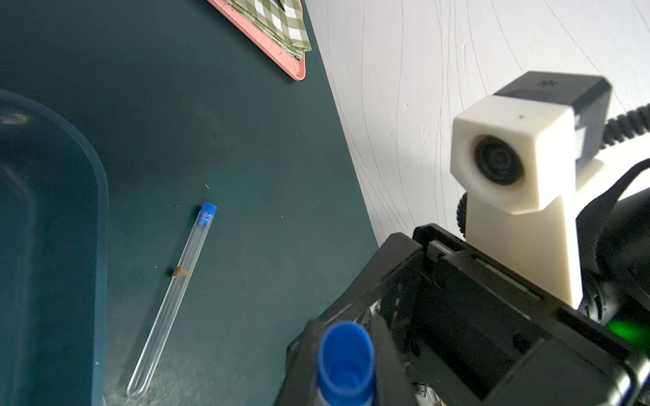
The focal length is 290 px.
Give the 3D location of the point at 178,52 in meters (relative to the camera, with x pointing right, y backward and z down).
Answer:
(-0.166, -0.330, -0.163)

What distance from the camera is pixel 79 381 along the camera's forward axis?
0.174 meters

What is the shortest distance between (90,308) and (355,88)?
0.636m

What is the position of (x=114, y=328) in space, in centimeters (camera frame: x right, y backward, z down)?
(-15.7, -23.9, 8.7)

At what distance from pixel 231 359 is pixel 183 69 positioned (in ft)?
0.983

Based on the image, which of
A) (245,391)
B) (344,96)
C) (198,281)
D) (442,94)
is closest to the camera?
(198,281)

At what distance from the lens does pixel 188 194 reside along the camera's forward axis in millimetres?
310

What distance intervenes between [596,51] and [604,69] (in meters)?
0.035

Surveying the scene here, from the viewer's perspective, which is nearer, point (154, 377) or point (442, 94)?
point (154, 377)

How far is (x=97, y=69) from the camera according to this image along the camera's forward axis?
25.5 centimetres

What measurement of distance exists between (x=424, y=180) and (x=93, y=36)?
0.610 m

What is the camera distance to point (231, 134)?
37.5cm

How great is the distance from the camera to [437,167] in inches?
25.62

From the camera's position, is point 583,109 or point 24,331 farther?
point 24,331

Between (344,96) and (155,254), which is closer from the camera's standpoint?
(155,254)

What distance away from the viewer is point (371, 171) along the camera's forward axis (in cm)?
72.0

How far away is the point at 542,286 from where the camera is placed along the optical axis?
0.367 feet

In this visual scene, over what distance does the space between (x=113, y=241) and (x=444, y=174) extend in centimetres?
60.6

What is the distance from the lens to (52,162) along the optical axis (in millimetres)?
189

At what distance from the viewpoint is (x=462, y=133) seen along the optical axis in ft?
0.322

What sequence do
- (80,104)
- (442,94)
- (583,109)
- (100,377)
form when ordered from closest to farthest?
(583,109) < (100,377) < (80,104) < (442,94)

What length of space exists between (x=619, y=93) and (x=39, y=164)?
0.785m

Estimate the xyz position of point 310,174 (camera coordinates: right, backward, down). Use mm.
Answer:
(-23, -517, -49)
